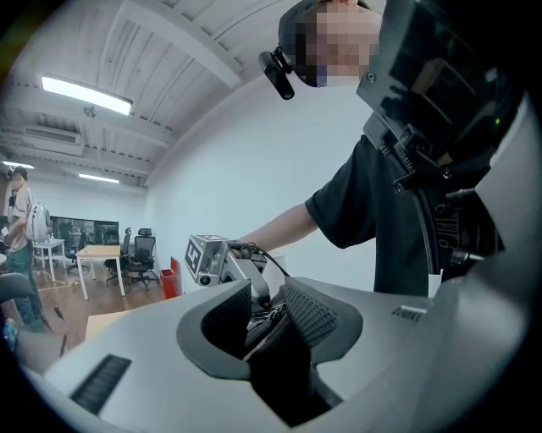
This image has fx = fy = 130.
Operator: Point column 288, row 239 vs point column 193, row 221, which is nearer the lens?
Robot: Point column 288, row 239.
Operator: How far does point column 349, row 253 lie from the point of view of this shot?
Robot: About 632 mm.
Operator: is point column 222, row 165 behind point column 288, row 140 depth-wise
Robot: Yes.
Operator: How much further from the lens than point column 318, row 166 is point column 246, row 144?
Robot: About 306 mm.
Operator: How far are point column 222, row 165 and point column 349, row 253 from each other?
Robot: About 1297 mm.
